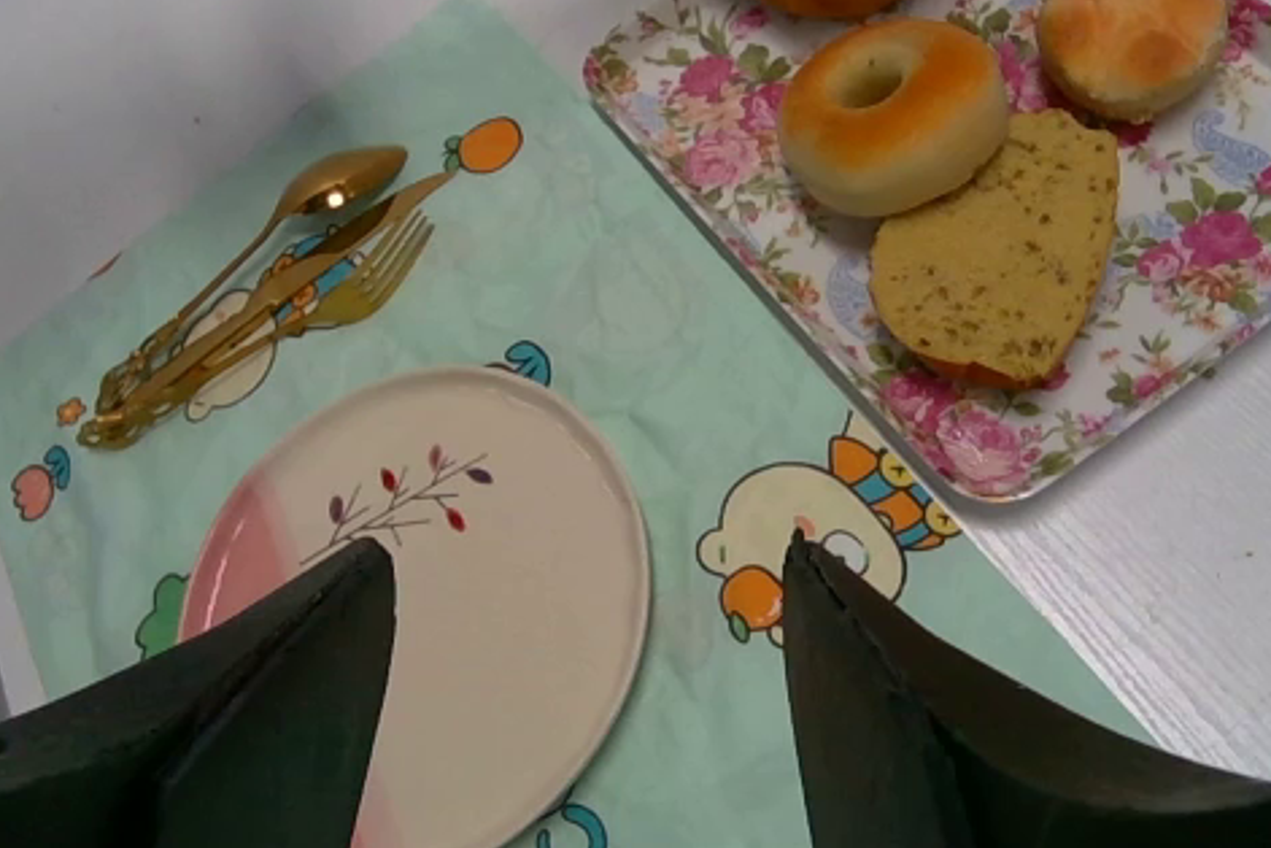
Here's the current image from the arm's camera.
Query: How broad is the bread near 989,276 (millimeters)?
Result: 67 mm
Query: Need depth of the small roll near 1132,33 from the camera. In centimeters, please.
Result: 38.3 cm
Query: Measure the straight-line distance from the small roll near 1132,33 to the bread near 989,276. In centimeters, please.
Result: 10.6 cm
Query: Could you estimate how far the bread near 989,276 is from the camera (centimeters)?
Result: 37.7 cm
